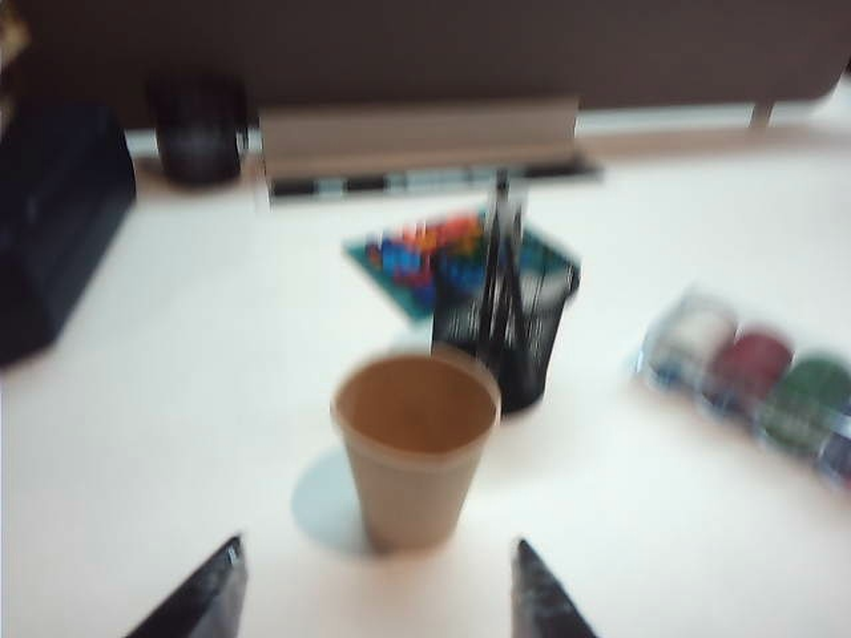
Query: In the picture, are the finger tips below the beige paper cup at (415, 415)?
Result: Yes.
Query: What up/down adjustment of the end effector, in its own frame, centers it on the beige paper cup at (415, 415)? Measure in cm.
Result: 12.1 cm down.
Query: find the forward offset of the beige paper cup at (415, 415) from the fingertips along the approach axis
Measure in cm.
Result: About 19.3 cm.
